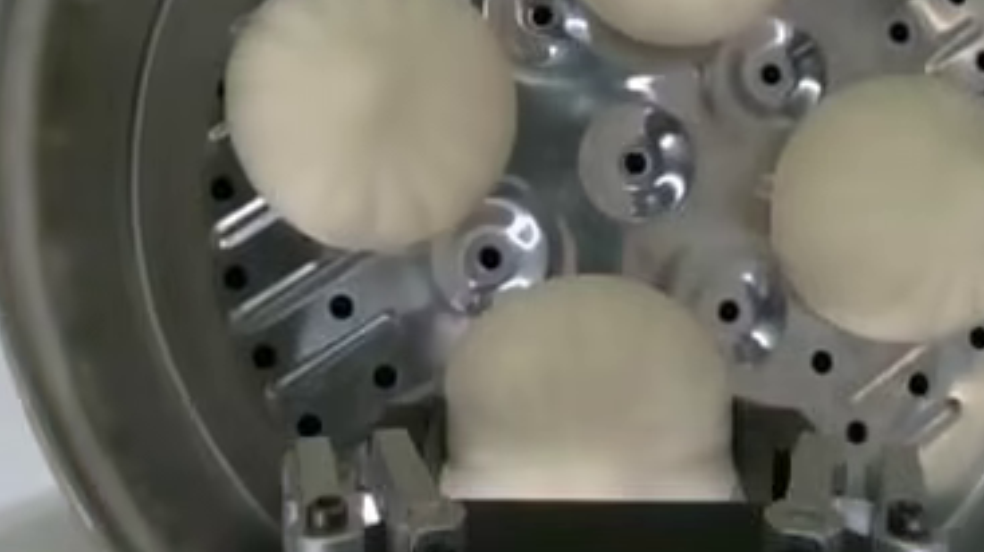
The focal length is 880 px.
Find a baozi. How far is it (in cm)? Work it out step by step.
Pixel: (371, 103)
Edges: (234, 150), (506, 59)
Span in the image = √((506 − 234)² + (150 − 59)²) = 287 px
Physical span ≈ 7.1 cm
Depth = focal length × physical span / span in the image = 880 × 7.1 / 287 = 21.8 cm
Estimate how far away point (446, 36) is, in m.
0.21
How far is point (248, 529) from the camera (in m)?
0.22
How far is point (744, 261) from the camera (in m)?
0.26
